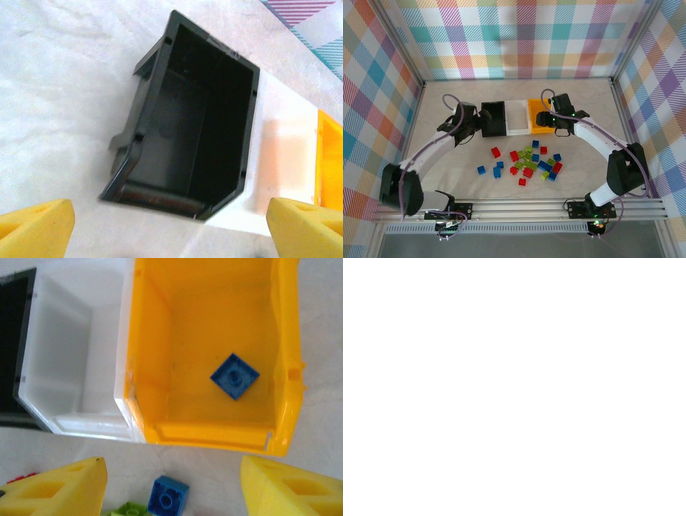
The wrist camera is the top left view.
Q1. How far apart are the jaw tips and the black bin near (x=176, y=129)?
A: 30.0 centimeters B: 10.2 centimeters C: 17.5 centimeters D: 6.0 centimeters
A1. C: 17.5 centimeters

